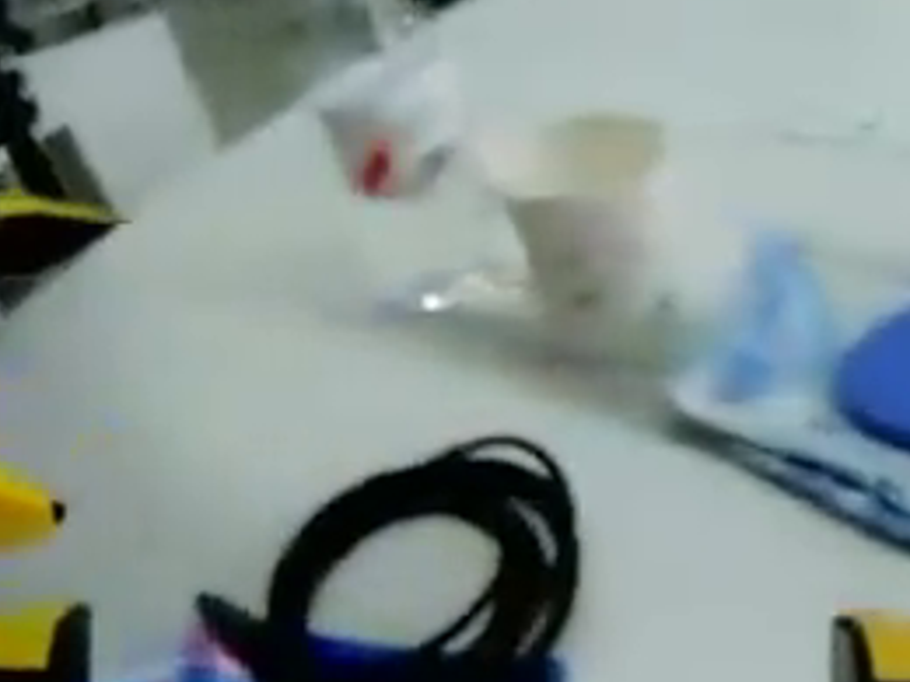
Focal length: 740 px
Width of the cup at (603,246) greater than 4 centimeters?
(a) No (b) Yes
b
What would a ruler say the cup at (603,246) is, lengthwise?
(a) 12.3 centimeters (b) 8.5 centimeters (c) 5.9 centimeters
b
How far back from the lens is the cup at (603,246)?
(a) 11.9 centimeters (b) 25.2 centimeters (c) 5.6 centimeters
b
